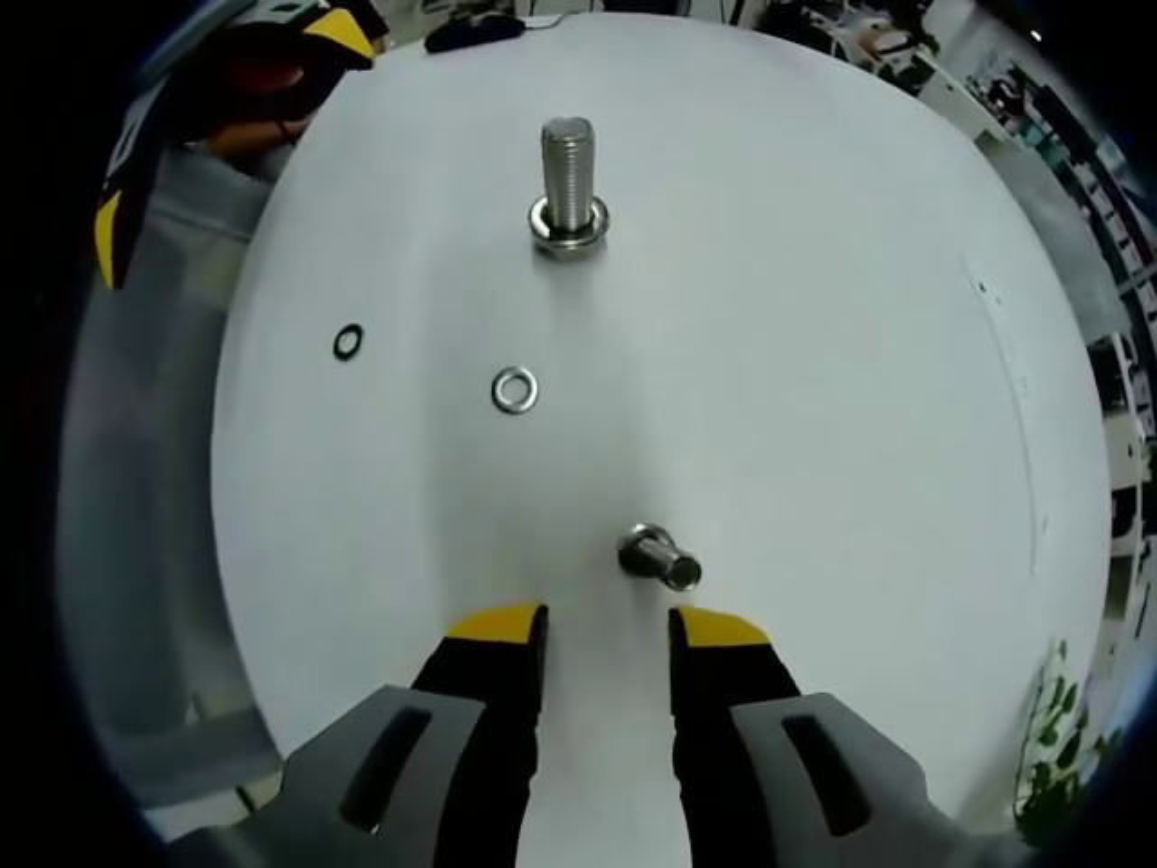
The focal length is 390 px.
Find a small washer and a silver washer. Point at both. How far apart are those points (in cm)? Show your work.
Small washer: pixel (348, 342), depth ≈ 15.1 cm
Silver washer: pixel (512, 375), depth ≈ 14.9 cm
Gap across the image ≈ 8.6 cm
Depth gap = 15.1 - 14.9 = 0.2 cm
Distance = sqrt(gap across the image^2 + depth gap^2) = sqrt(8.6^2 + 0.2^2) = 8.6 cm
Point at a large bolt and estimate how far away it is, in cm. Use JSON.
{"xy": [568, 217], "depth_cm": 13.9}
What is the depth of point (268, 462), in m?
0.14
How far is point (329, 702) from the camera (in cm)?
11.9
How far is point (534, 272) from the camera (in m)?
0.16
